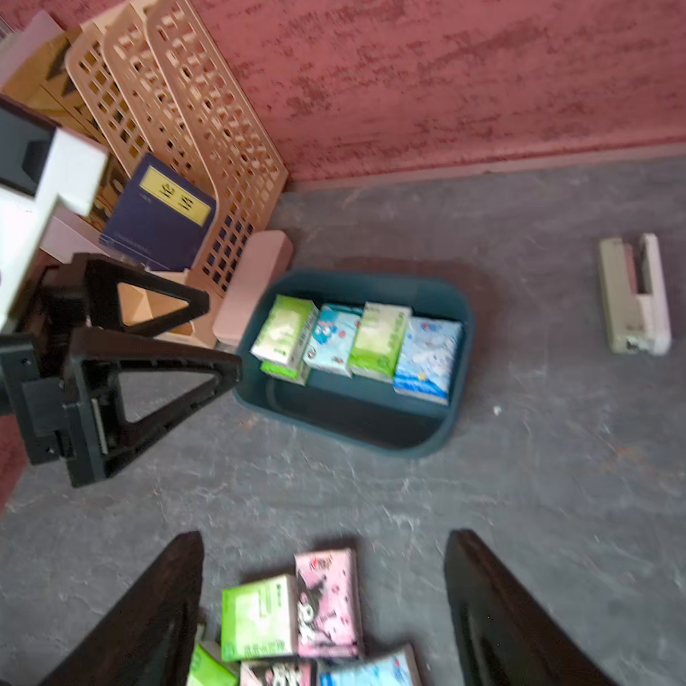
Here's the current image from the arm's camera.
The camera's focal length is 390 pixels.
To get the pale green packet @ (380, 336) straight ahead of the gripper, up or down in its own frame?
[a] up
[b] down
[b] down
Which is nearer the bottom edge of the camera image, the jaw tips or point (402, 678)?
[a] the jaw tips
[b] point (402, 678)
[b] point (402, 678)
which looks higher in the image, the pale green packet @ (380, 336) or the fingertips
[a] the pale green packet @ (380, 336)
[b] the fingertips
[a] the pale green packet @ (380, 336)
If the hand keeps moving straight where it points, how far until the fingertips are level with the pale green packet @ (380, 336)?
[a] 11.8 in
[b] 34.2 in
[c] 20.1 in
[a] 11.8 in
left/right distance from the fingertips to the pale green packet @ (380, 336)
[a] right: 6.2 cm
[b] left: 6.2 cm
[a] right: 6.2 cm
